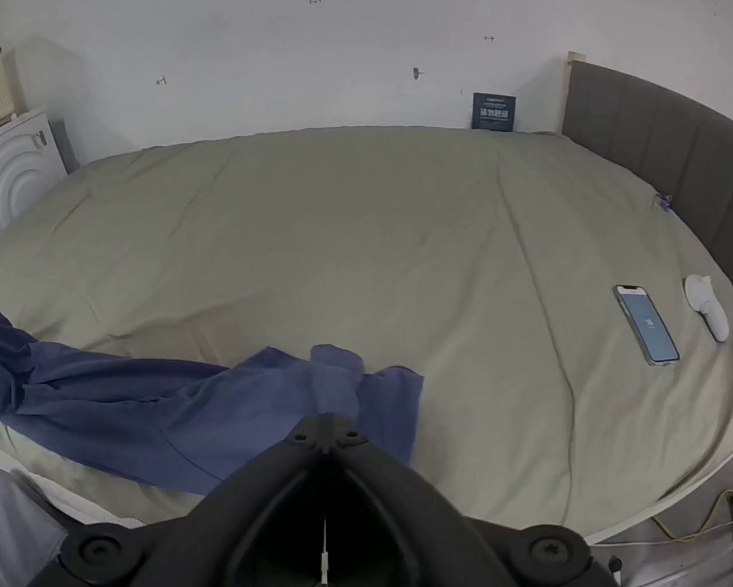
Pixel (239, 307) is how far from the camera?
389 millimetres from the camera.
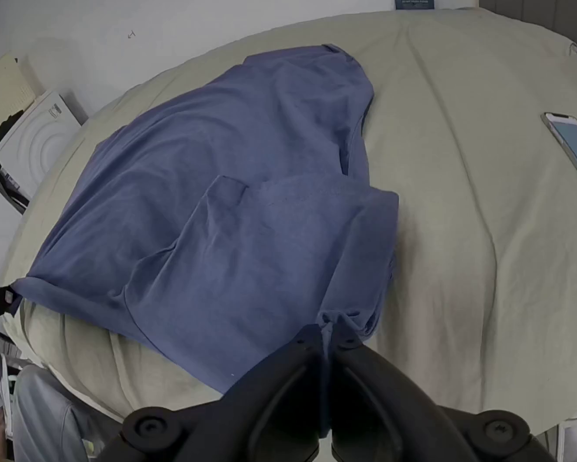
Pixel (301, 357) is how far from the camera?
82 millimetres from the camera.
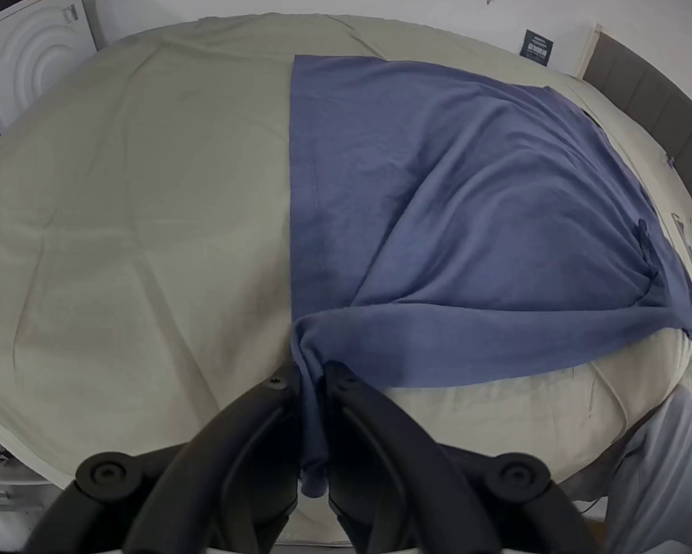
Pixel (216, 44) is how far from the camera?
359 millimetres from the camera.
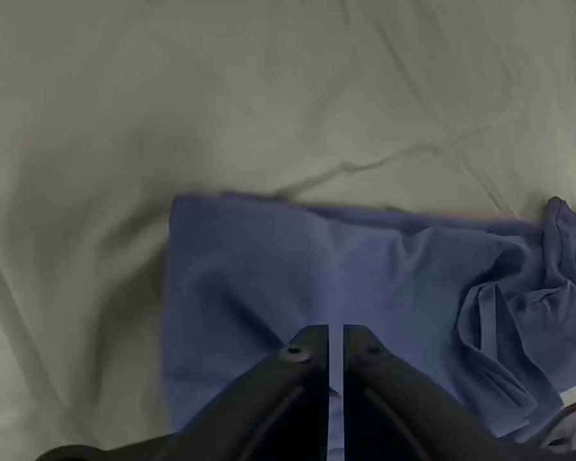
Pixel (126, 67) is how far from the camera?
176 millimetres from the camera.
